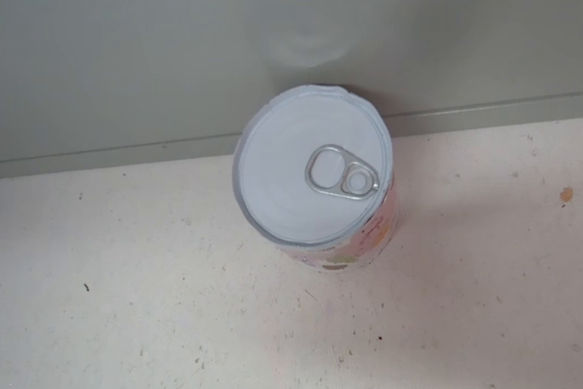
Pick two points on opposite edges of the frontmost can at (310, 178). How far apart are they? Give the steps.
Actual span: about 7.3 cm
Edge pixels: (233, 178), (393, 178)
Span in the image = 393 - 233 = 160 px
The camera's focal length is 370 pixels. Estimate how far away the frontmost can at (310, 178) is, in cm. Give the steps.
Distance from the camera = focal length * actual span / span in the image = 370 * 7.3 / 160 = 16.9 cm
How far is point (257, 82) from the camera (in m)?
0.18
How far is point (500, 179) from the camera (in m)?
0.21
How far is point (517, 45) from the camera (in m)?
0.16
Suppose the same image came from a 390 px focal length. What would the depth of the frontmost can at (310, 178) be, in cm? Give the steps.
Distance from the camera = focal length * actual span / span in the image = 390 * 7.3 / 160 = 17.8 cm
